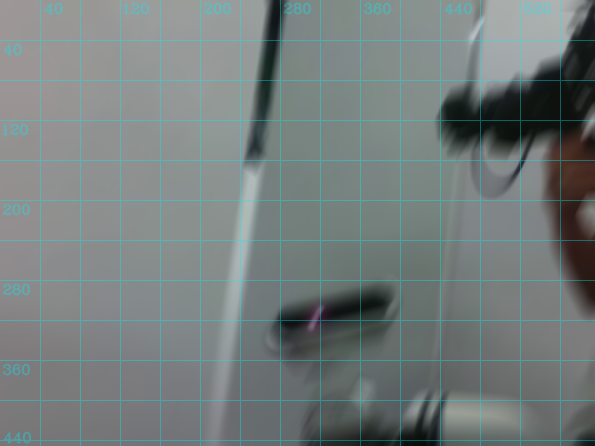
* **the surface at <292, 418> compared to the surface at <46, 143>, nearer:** The surface at <46, 143>.
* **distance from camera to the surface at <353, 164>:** 1.514m.
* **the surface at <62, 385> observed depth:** 0.889m.
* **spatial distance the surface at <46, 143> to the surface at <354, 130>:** 0.727m.
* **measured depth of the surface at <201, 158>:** 0.956m.
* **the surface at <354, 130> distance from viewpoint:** 1.528m.
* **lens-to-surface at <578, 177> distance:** 0.922m.
